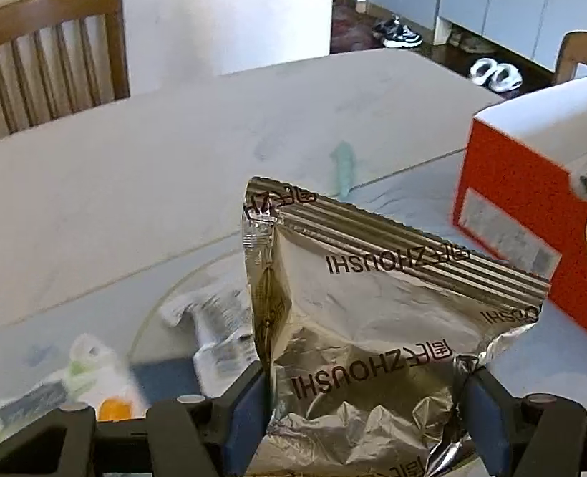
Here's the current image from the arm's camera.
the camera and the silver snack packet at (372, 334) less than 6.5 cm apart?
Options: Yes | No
No
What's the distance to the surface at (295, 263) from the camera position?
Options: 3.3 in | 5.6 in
5.6 in
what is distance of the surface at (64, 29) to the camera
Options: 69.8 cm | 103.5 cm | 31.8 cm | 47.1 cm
103.5 cm
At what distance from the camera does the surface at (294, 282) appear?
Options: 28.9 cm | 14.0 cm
14.0 cm
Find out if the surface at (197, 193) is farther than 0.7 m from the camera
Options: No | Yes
No
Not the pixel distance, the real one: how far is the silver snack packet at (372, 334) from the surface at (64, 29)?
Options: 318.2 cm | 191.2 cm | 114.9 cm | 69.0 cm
114.9 cm
